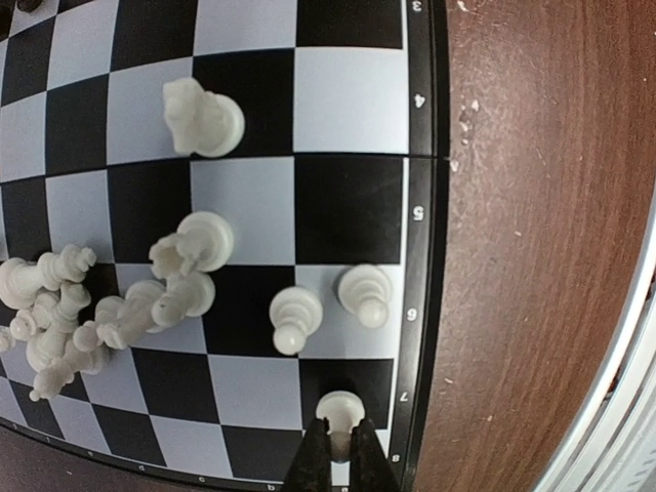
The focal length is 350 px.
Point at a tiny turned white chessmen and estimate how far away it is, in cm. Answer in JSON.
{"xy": [365, 286], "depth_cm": 9.5}
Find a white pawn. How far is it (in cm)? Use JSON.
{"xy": [297, 310], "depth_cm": 9.6}
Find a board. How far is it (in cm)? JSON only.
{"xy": [333, 185], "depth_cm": 9.7}
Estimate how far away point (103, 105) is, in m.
0.089
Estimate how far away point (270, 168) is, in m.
0.095
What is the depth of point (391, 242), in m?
0.101
